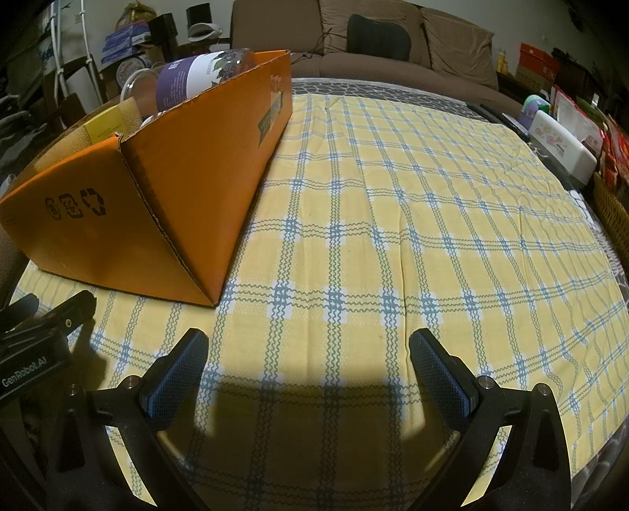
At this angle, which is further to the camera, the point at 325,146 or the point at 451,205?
the point at 325,146

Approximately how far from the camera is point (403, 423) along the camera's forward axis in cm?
8.0

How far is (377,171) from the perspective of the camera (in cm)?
19.0

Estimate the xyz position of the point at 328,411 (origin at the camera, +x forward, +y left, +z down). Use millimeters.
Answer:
(86, -8, 62)

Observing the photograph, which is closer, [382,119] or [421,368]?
[421,368]

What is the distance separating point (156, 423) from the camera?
0.053 meters

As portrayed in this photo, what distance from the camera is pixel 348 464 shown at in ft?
0.232

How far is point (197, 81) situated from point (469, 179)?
28.7 cm

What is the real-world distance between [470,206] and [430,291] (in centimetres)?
10.4

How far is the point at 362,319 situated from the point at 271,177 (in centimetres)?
12.7

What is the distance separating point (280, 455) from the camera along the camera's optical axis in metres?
0.074

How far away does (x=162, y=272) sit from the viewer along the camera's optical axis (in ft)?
0.294

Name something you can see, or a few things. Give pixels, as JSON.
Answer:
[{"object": "recycling triangle", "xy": [93, 203]}]

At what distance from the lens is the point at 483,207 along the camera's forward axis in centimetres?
16.7

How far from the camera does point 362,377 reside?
9.5cm

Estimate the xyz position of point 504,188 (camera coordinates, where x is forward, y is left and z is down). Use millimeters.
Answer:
(189, -210, -78)

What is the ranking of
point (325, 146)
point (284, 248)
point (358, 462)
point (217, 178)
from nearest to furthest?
point (358, 462)
point (217, 178)
point (284, 248)
point (325, 146)

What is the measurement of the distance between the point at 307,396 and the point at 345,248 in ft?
0.272
